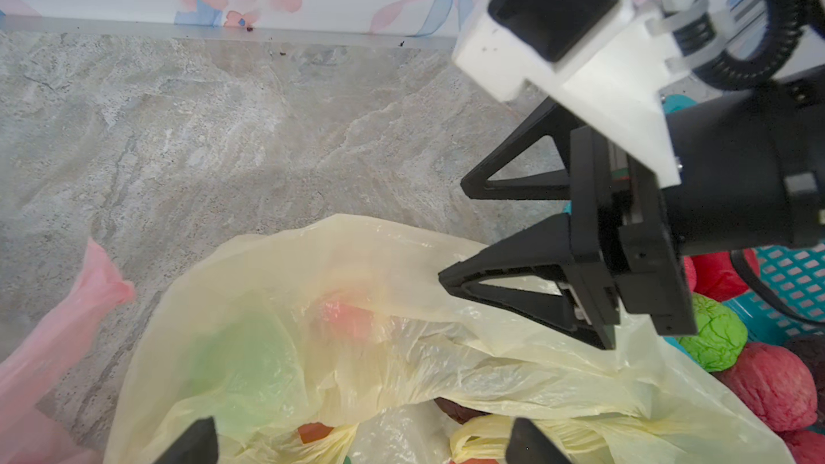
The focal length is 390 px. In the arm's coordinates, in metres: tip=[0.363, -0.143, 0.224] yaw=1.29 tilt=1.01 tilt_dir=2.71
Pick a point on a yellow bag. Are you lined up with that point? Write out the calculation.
Yellow bag: pixel (672, 445)
Where the gripper would land if lowered straight down: (302, 443)
Error right in the image ≈ 0.213 m
Error up in the image ≈ -0.003 m
Image right, in the arm's axes = (cos(yaw), sin(yaw)) = (cos(1.29), sin(1.29)) = (0.277, 0.961)
Image up, in the arm's axes = (-sin(yaw), cos(yaw)) = (-0.961, 0.277)
Move = error right · image right + error up · image up = 0.213 · (0.277, 0.961) + (-0.003) · (-0.961, 0.277) = (0.062, 0.204) m
Target = tip + move = (0.363, -0.143) + (0.062, 0.204) = (0.425, 0.061) m
Length of the move = √(0.062² + 0.204²) = 0.213 m
Lined up (within 0.02 m)? 0.213 ≥ 0.02, so no
